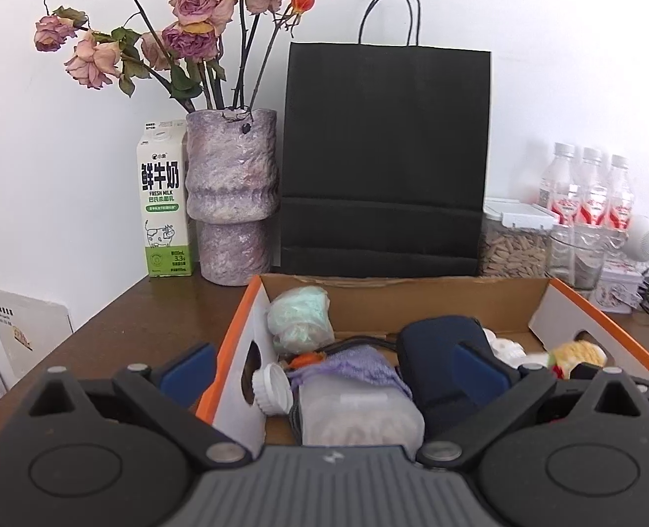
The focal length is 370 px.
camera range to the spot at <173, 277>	541mm
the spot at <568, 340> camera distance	318mm
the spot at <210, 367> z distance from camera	128mm
